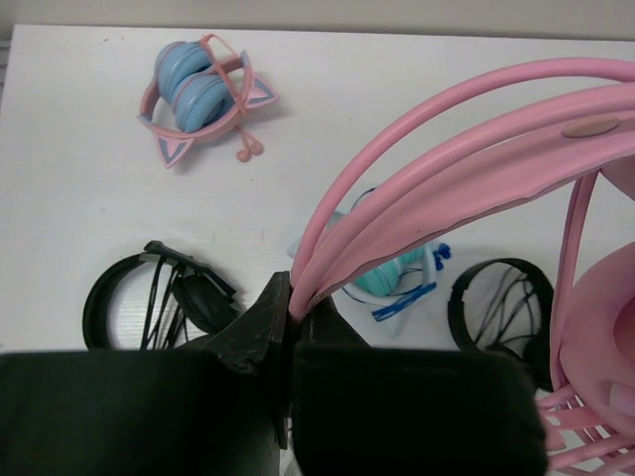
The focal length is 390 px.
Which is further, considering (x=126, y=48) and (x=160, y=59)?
(x=126, y=48)

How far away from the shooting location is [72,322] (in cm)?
48.6

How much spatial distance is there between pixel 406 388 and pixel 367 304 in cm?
48.3

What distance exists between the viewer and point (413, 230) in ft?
0.33

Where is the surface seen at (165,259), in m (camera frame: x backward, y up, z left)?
(-0.457, -0.021, 0.179)

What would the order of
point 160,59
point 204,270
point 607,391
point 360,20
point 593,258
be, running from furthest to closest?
point 360,20, point 593,258, point 160,59, point 204,270, point 607,391

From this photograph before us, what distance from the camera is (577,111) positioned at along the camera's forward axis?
0.285ft

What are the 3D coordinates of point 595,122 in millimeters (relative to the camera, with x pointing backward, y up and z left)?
(-90, 28, -65)

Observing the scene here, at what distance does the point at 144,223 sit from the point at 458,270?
1.394 feet

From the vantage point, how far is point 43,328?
48.3 centimetres

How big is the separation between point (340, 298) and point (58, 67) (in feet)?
1.71

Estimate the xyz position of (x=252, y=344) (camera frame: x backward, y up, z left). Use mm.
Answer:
(-82, -22, 14)

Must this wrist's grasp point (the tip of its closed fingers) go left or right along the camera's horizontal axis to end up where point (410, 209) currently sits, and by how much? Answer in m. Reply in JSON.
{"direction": "right", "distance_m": 0.030}

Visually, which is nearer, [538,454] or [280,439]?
[538,454]

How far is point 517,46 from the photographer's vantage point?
0.60m

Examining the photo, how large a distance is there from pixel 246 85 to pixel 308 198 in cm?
16.7

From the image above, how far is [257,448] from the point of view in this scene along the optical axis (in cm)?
6.9

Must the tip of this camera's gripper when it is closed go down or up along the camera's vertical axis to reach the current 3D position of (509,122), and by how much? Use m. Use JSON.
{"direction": "up", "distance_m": 0.043}

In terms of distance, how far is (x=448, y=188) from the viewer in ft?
0.33

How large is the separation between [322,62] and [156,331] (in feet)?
1.43

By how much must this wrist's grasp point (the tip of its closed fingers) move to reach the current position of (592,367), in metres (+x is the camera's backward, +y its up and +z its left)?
(-0.023, -0.040, -0.129)

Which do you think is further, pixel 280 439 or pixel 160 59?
pixel 160 59

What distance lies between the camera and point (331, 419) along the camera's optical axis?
31 mm

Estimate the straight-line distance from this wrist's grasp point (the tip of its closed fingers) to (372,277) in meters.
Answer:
0.30

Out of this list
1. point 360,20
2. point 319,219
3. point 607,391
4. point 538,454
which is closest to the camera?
point 538,454

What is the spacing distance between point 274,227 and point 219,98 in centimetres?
17.7

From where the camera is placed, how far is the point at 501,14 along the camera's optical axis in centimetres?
56.3
